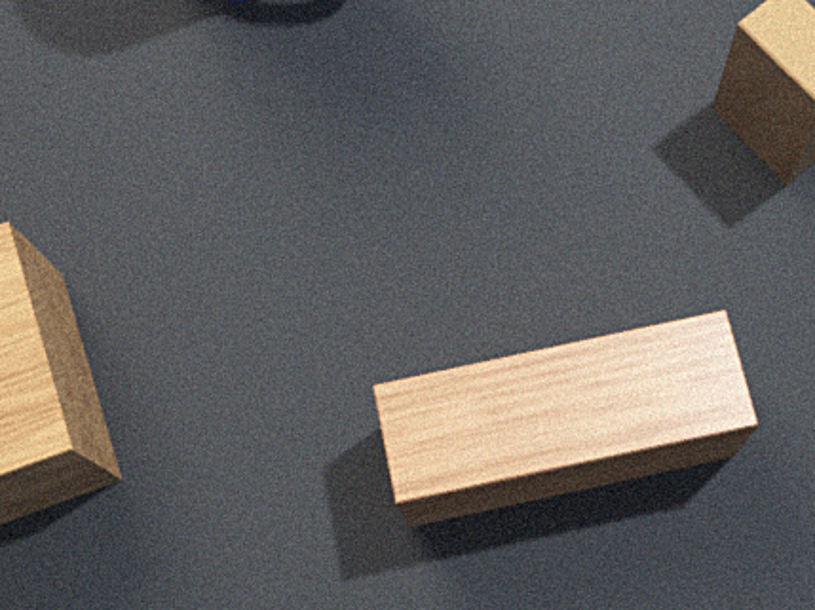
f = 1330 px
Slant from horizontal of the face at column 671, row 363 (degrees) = 0
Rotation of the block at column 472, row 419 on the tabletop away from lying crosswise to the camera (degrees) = 11
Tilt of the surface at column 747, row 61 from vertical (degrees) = 0
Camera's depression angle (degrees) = 72
